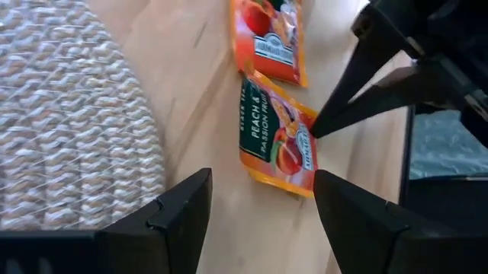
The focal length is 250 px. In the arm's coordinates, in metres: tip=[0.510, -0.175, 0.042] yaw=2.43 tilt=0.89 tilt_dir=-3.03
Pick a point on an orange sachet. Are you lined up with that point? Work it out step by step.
Orange sachet: pixel (276, 129)
Where the gripper would land, going straight down: (232, 186)
Gap right in the picture: about 0.019 m
Gap up in the picture: about 0.031 m
Picture right, in the arm's axes = (cos(yaw), sin(yaw)) = (cos(2.43), sin(2.43)) = (-0.757, 0.653)
Picture up, in the arm's axes = (-sin(yaw), cos(yaw)) = (-0.653, -0.757)
Move = gap right * picture right + gap up * picture up = 0.019 * (-0.757, 0.653) + 0.031 * (-0.653, -0.757) = (-0.035, -0.011) m
New position = tip + move = (0.510, -0.175) + (-0.035, -0.011) = (0.475, -0.186) m
Length of the move = sqrt((-0.035)^2 + (-0.011)^2) = 0.037 m
Lined up (within 0.02 m)? 0.037 >= 0.02, so no
